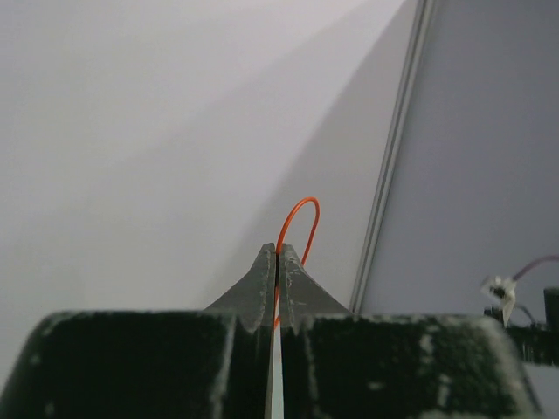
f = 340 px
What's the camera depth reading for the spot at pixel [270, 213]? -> 66.6 cm
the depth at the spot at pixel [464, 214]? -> 80.1 cm
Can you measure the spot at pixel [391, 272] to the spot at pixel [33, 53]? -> 90.1 cm
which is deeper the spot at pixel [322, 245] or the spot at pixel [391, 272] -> the spot at pixel [391, 272]
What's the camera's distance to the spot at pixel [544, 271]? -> 70.0 cm
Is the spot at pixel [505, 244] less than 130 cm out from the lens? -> yes
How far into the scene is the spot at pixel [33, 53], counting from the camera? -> 33.7 cm
